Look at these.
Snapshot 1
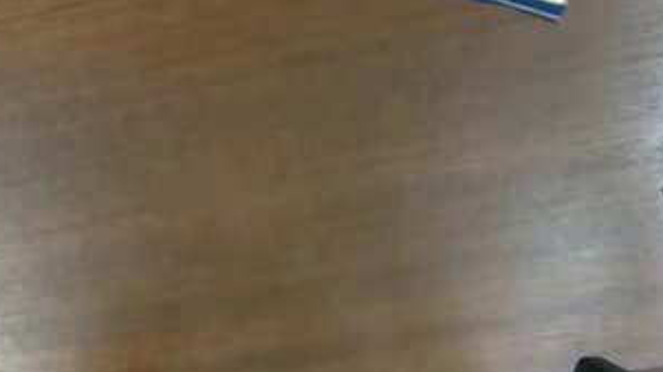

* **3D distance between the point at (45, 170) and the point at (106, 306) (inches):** 3
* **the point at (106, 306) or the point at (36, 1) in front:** point at (36, 1)
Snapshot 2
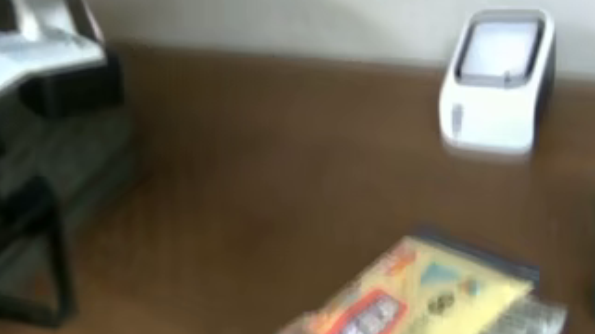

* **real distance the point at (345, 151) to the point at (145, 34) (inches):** 21
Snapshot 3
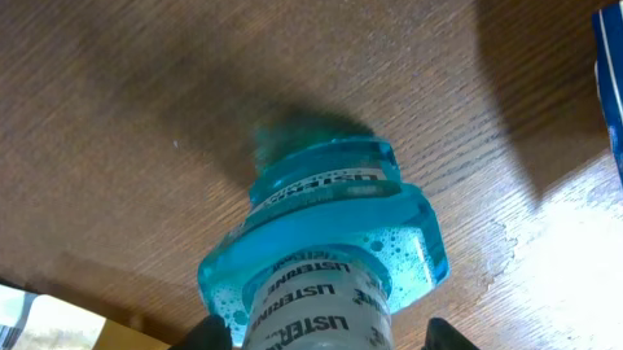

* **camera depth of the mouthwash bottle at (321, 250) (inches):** 4
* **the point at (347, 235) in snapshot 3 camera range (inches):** 4
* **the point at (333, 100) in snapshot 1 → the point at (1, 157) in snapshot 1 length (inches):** 6
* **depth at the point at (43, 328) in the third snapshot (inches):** 10
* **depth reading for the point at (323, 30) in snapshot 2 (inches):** 32
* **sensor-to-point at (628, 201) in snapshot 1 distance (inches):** 13
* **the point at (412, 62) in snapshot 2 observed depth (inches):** 30
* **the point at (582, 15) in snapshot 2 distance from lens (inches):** 24
